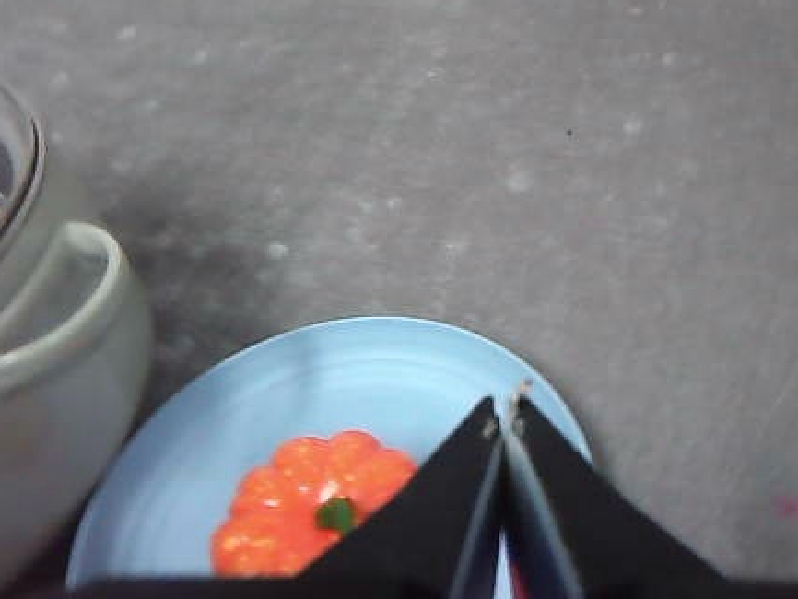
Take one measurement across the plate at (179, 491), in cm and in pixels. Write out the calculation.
Actual size ~ 18.4 cm
Opposite edges: (91, 500), (533, 368)
Apparent size = sqrt((533 - 91)**2 + (500 - 368)**2) = 461 px
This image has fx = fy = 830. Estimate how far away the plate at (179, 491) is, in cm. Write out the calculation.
Distance = focal length * actual size / apparent size = 830 * 18.4 / 461 = 33.1 cm
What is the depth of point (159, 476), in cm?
34.9
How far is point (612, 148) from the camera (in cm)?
50.9
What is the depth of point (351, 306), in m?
0.429
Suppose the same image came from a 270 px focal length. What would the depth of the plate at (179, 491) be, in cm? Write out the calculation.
Distance = focal length * actual size / apparent size = 270 * 18.4 / 461 = 10.8 cm
